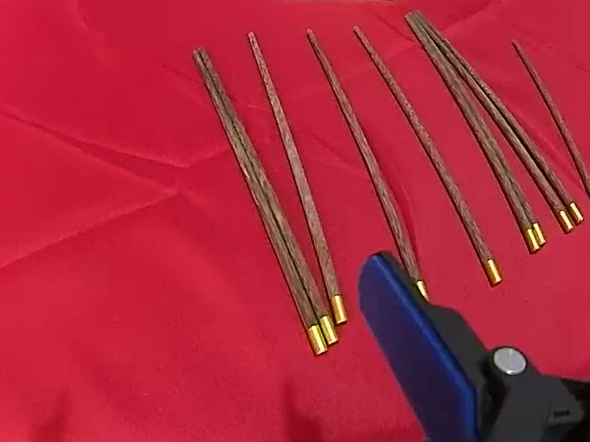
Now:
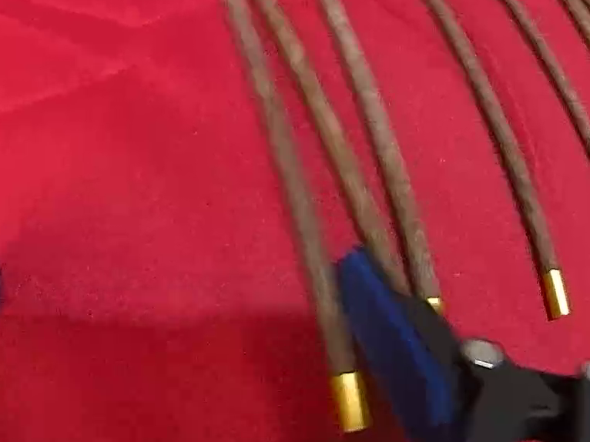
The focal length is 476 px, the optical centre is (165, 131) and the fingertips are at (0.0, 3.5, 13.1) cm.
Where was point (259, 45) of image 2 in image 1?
[255, 178]
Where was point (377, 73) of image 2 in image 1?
[321, 192]
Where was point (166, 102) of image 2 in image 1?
[203, 212]
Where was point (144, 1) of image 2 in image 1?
[183, 148]
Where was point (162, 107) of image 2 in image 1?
[201, 216]
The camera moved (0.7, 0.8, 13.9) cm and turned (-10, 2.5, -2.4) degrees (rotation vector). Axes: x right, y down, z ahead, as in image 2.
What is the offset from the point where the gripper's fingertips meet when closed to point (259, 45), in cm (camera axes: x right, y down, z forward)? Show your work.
In image 1: (255, 178)
Lens distortion: too large to triangulate
Depth by eye ≈ 16.0 cm
Right of the camera = (x − centre x) × depth / focal length = (259 − 165) × 16.0 / 476 = 3.2 cm
Down from the camera = (y − centre y) × depth / focal length = (45 − 131) × 16.0 / 476 = -2.9 cm
Offset = (right, down, depth) − fingertips = (3.2, -2.9, 16.0) − (0.0, 3.5, 13.1) = (3.2, -6.4, 2.9) cm
Between the fingers? no
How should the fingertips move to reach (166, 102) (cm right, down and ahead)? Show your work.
In image 1: (203, 212)
Lens distortion: too large to triangulate
Depth by eye ≈ 14.9 cm
Right of the camera = (x − centre x) × depth / focal length = (166 − 165) × 14.9 / 476 = 0.0 cm
Down from the camera = (y − centre y) × depth / focal length = (102 − 131) × 14.9 / 476 = -0.9 cm
Offset = (right, down, depth) − fingertips = (0.0, -0.9, 14.9) − (0.0, 3.5, 13.1) = (0.0, -4.4, 1.8) cm
Between the fingers? no
